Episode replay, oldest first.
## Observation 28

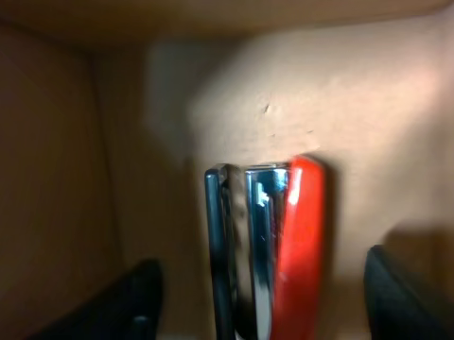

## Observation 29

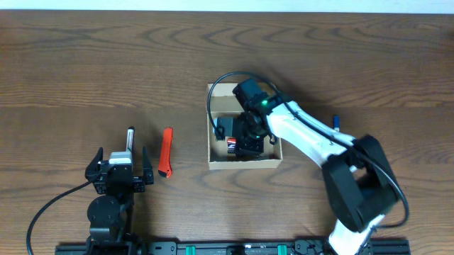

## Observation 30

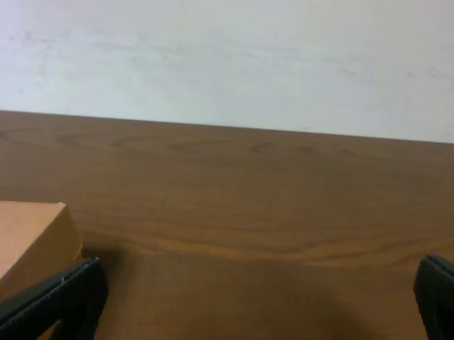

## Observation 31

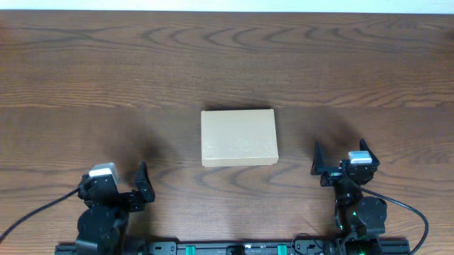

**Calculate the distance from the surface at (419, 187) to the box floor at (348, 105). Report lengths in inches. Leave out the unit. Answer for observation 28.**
1.6

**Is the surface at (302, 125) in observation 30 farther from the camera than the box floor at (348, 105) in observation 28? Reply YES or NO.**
YES

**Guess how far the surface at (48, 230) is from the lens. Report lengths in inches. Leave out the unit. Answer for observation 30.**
8.2

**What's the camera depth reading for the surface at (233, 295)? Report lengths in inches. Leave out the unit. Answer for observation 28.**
4.7

